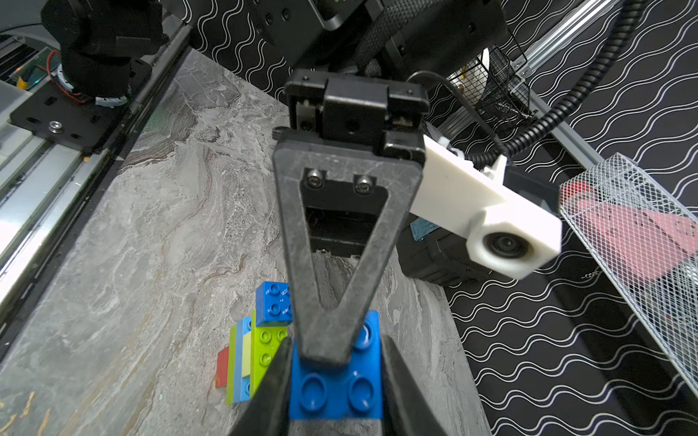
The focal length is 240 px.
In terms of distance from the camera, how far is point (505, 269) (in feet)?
0.47

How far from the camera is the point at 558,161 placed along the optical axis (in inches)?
22.69

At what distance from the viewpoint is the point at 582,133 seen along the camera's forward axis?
0.55m

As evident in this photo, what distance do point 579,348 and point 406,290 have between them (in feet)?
1.06

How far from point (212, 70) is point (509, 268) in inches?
24.17

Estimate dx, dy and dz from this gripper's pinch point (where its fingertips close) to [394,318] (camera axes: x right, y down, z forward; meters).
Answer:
(0.113, 0.145, 0.393)

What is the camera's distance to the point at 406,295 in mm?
551

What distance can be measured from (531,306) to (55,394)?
734 millimetres

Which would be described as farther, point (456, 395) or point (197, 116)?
point (456, 395)

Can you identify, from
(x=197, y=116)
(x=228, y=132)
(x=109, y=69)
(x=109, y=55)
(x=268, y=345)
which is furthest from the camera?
(x=228, y=132)

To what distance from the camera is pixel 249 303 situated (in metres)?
0.32

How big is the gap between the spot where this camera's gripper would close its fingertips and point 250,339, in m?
0.16

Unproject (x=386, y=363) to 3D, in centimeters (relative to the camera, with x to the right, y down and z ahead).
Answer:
(1.6, 4.5, 7.8)

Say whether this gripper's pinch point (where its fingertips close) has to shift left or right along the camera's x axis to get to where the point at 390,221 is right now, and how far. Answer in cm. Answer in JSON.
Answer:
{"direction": "right", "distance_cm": 2.0}

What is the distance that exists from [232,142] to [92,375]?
0.35 metres

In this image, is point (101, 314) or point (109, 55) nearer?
point (101, 314)

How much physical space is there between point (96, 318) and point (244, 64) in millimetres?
574

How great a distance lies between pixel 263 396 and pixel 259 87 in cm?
69.7

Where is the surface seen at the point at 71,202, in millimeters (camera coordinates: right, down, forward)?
(-287, -11, 261)

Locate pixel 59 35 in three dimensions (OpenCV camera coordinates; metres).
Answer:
(-0.294, -0.176, 0.257)

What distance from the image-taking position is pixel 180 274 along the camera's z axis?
0.29 m

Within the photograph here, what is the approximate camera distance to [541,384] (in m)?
0.48

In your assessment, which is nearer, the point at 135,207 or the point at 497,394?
the point at 135,207

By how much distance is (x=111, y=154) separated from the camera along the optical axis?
31.1 centimetres

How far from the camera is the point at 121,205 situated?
29.0 centimetres

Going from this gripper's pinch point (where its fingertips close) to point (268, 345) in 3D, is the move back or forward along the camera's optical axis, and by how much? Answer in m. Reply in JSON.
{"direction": "forward", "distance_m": 0.117}

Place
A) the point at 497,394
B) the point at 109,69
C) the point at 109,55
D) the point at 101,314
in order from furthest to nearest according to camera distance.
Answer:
1. the point at 497,394
2. the point at 109,69
3. the point at 109,55
4. the point at 101,314
